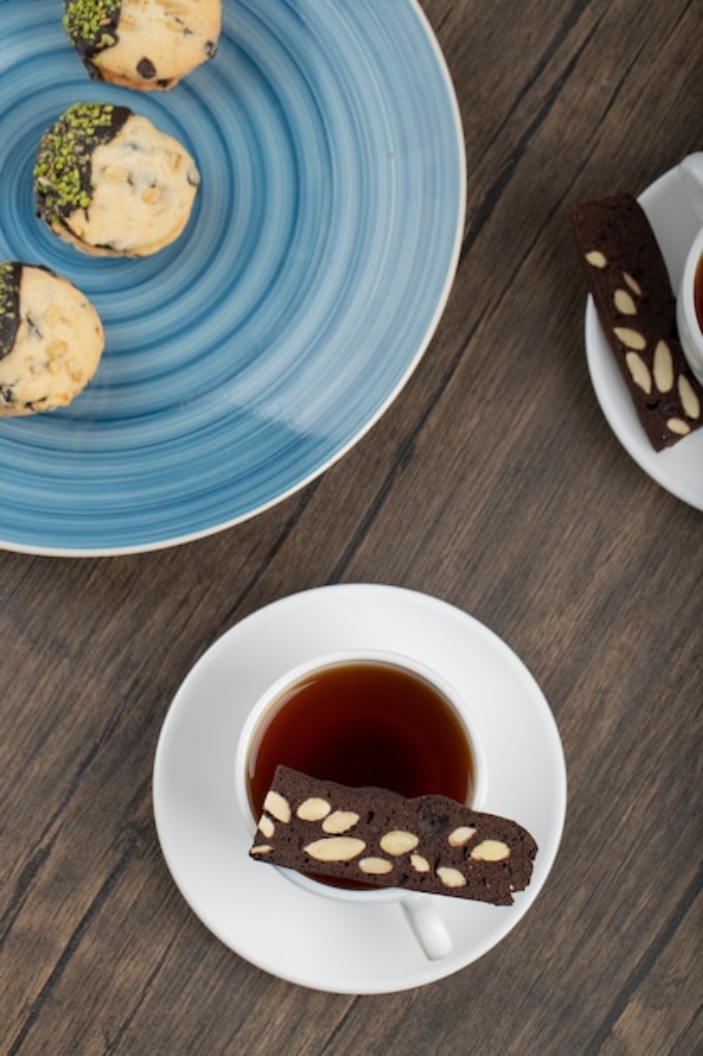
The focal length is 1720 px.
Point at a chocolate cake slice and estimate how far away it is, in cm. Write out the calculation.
Location: (391, 840)
Edge pixels: (263, 817), (530, 864)
Span in the image = sqrt((530 - 263)^2 + (864 - 817)^2) = 271 px
Real span: about 9.0 cm
Depth = focal length * real span / span in the image = 1720 * 9.0 / 271 = 57.1 cm
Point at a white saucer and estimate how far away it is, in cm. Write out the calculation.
Location: (225, 834)
Edge pixels: (214, 932), (488, 631)
Span in the image = sqrt((488 - 214)^2 + (932 - 631)^2) = 407 px
Real span: about 14.5 cm
Depth = focal length * real span / span in the image = 1720 * 14.5 / 407 = 61.3 cm
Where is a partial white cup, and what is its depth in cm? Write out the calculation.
Location: (403, 899)
Edge pixels: (319, 657), (430, 957)
Span in the image = sqrt((430 - 319)^2 + (957 - 657)^2) = 320 px
Real span: about 10.7 cm
Depth = focal length * real span / span in the image = 1720 * 10.7 / 320 = 57.5 cm
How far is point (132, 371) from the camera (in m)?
0.603
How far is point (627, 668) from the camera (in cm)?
64.5
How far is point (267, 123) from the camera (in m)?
0.603
